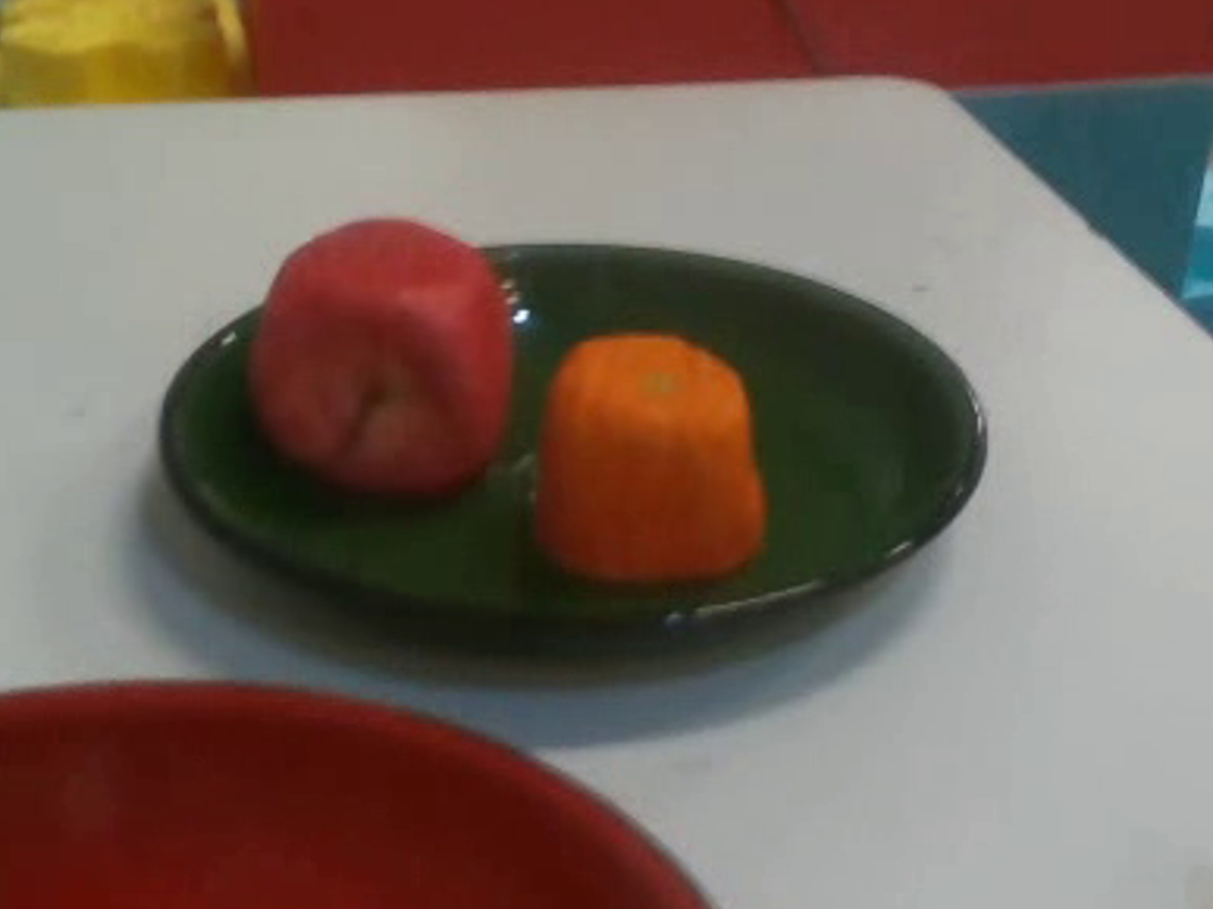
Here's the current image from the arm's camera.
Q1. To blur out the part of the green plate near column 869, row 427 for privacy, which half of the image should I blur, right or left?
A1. right

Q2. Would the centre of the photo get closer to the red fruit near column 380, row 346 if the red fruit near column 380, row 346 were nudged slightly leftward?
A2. no

